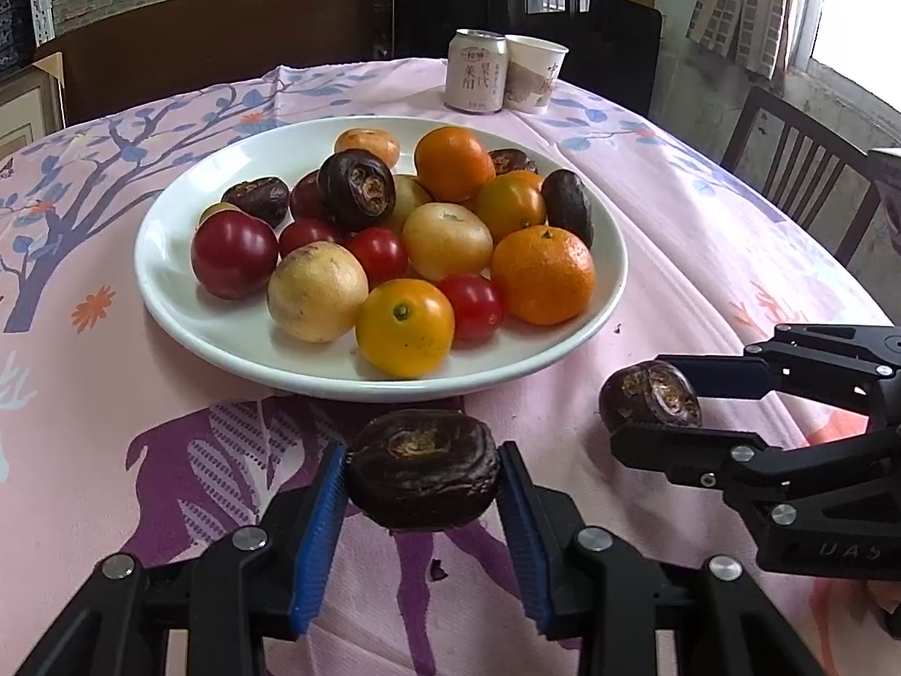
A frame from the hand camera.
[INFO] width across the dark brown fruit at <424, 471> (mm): 38
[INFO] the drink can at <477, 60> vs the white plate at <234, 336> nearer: white plate
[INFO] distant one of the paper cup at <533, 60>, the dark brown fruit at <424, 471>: paper cup
